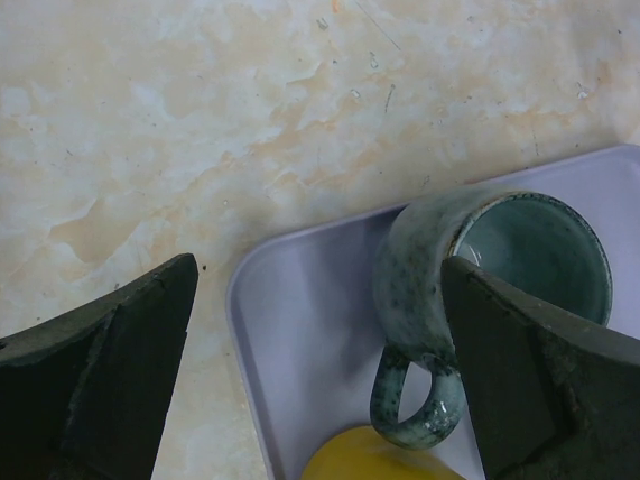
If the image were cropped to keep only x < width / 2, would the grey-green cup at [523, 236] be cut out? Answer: yes
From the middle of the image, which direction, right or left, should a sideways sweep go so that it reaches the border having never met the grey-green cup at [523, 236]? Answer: left
